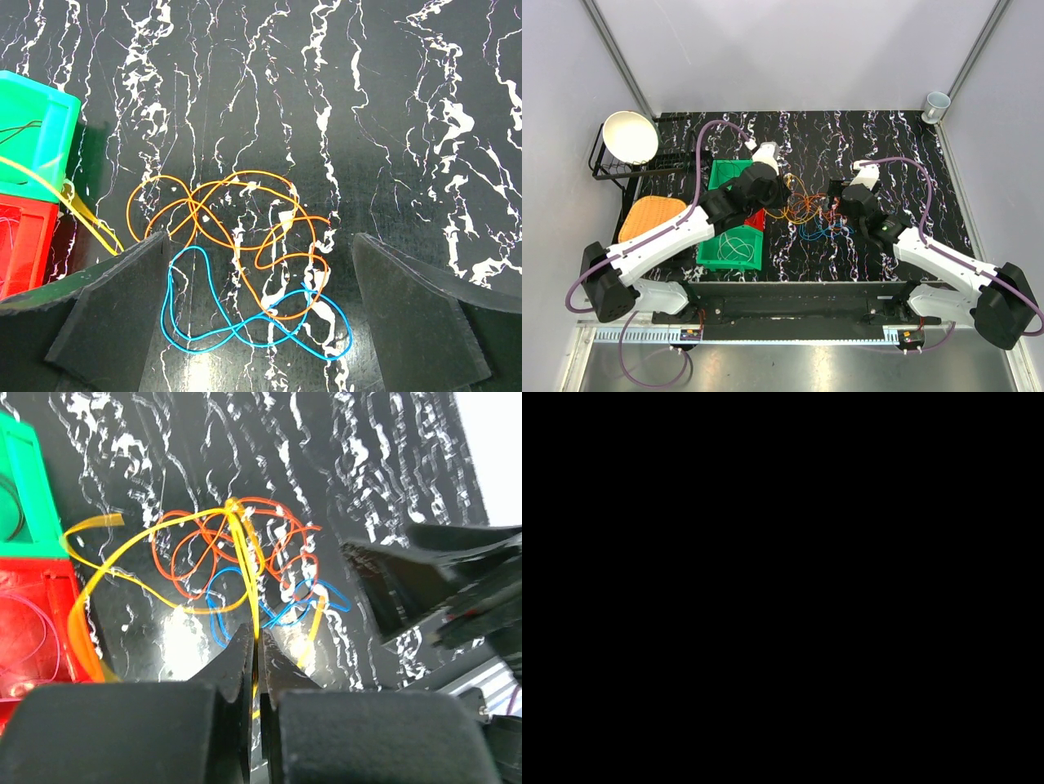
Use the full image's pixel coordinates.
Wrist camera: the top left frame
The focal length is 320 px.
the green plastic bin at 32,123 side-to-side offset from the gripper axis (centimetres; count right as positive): -28
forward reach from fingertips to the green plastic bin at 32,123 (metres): 0.24
